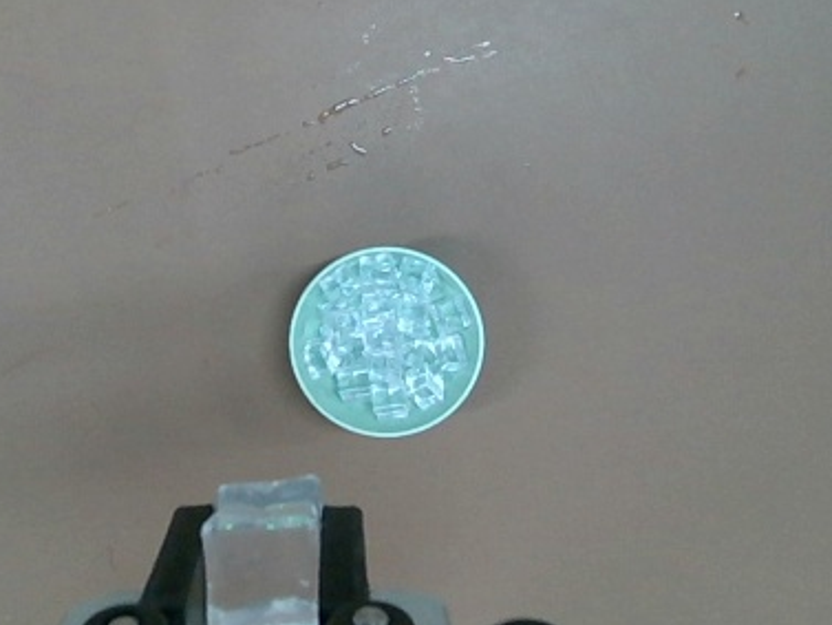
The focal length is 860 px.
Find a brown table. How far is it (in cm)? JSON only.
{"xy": [363, 109], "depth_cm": 62.4}
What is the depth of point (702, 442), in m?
0.644
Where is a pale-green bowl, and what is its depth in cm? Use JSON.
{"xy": [303, 354], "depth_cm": 60.0}
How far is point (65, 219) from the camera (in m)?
0.643
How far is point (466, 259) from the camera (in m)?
0.634
